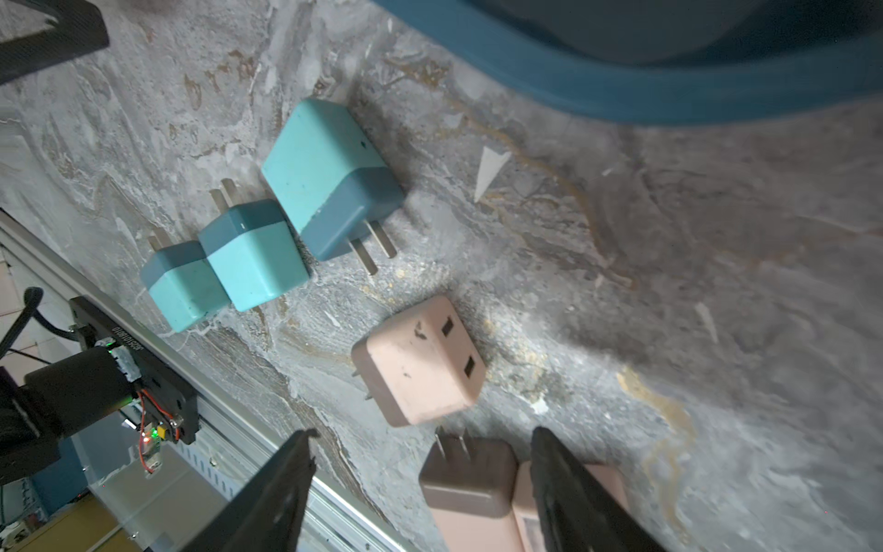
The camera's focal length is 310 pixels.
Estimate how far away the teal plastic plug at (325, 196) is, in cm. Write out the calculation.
Real size ≈ 4.3 cm
Endpoints: (291, 221), (380, 157)
Apparent size = √((380 - 291)² + (221 - 157)²) = 110 px
Distance from the camera = focal length × real size / apparent size = 310 × 4.3 / 110 = 12.1 cm
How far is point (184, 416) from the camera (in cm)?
27.6
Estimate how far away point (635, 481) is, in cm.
12.5
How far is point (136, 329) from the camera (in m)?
0.294
